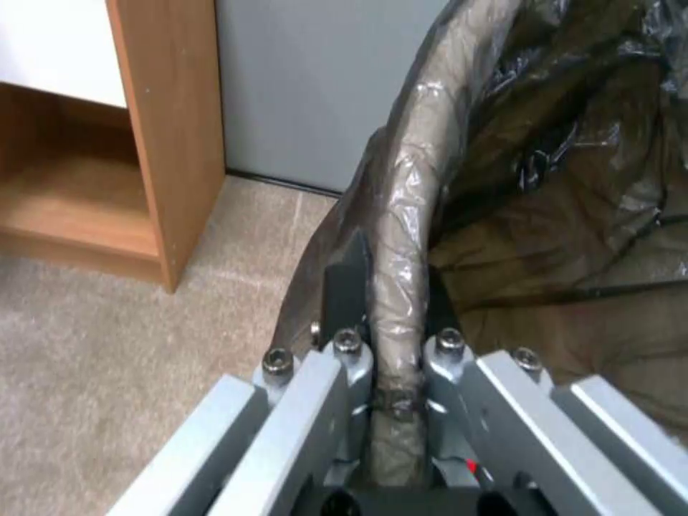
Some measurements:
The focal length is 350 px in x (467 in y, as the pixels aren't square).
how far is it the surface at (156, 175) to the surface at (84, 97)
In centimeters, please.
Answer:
Approximately 11.0 cm.
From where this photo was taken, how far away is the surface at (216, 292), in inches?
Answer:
Approximately 25.2 in.
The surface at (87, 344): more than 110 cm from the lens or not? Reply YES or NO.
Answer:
NO.
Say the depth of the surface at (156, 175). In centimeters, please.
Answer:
Approximately 51.8 cm.
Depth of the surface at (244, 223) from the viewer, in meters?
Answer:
Approximately 0.756 m.
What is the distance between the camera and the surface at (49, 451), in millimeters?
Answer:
Approximately 452 mm.
